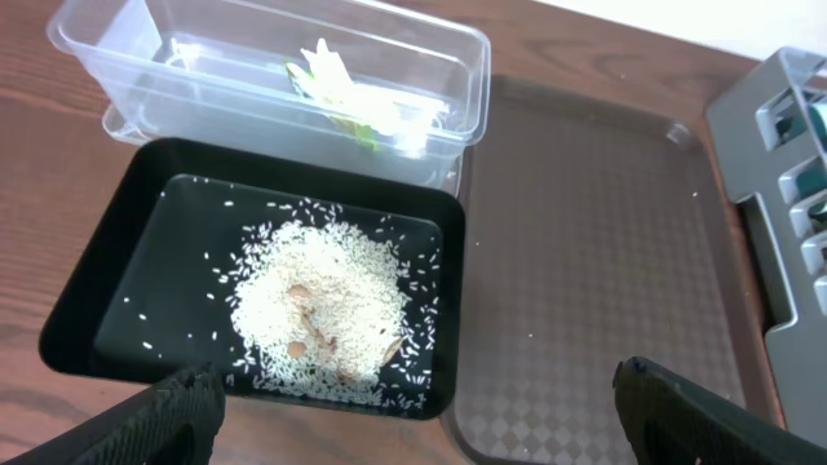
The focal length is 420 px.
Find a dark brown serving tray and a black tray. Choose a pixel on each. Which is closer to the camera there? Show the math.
Dark brown serving tray: pixel (601, 270), depth ~ 40.8 cm
Black tray: pixel (142, 275), depth ~ 32.3 cm
Comparison: 32.3 < 40.8
Answer: black tray
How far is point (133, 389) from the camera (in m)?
0.29
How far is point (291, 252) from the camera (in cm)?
35.4
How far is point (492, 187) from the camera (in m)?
0.43
